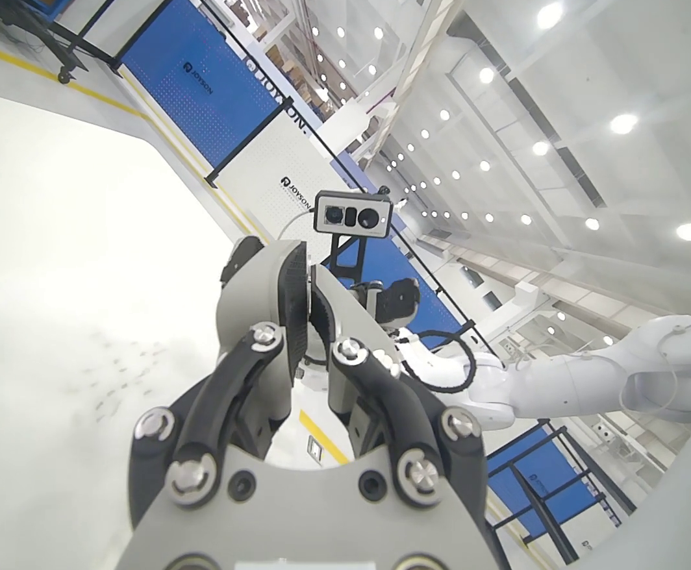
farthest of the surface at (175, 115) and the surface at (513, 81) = The surface at (513, 81)
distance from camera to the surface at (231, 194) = 10.8 feet
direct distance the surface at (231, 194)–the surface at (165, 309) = 10.7 feet
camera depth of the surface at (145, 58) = 8.9 feet
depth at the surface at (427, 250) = 23.2 feet
